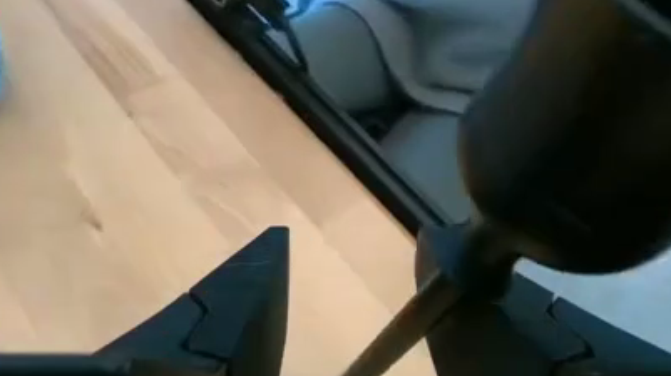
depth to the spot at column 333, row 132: 35.0 cm
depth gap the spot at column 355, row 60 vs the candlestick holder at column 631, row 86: 69.3 cm
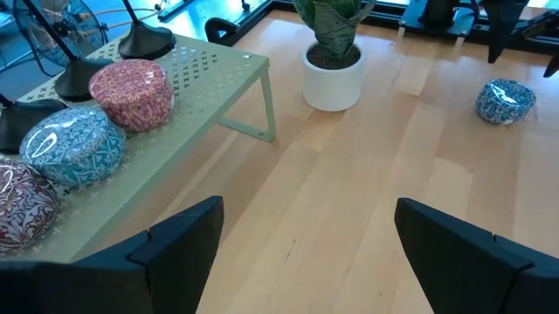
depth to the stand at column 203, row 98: 28.1 cm
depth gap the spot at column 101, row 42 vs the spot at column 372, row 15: 146.2 cm
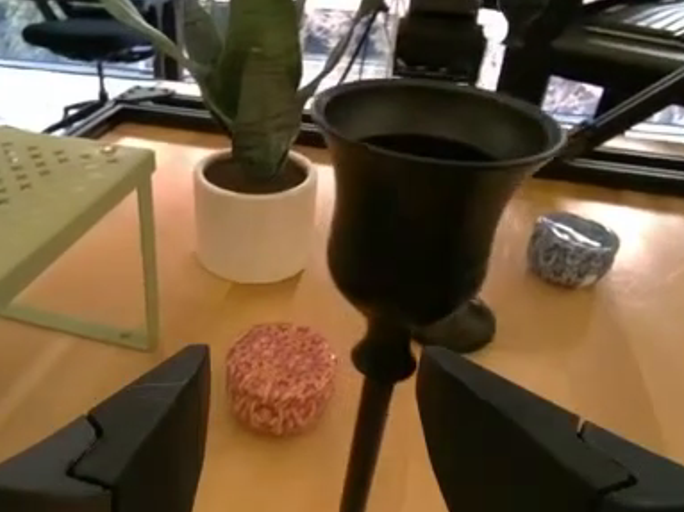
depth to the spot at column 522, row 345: 41.7 cm
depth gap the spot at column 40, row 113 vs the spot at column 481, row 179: 290.0 cm
